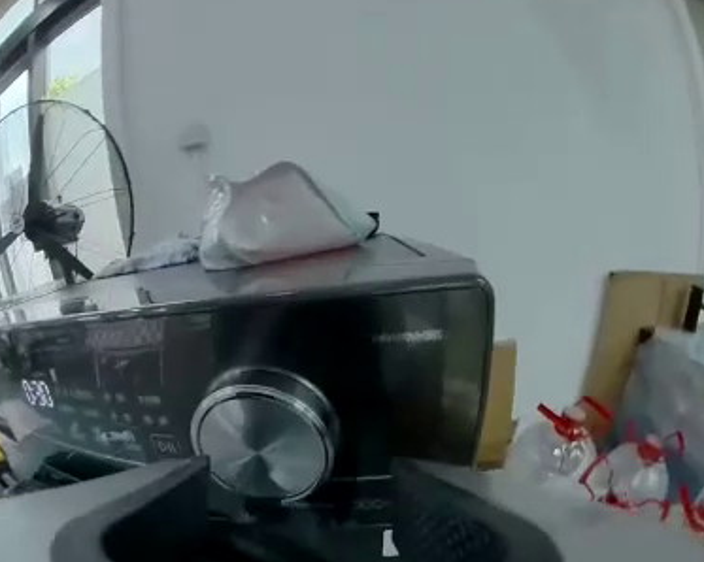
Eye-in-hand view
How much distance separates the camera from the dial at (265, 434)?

~84 millimetres.

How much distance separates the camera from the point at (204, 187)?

~864 millimetres.

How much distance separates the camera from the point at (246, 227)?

~199 millimetres.

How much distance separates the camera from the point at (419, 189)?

~859 millimetres.

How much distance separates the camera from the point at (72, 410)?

~105 millimetres.

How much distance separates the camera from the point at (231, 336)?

~107 millimetres.

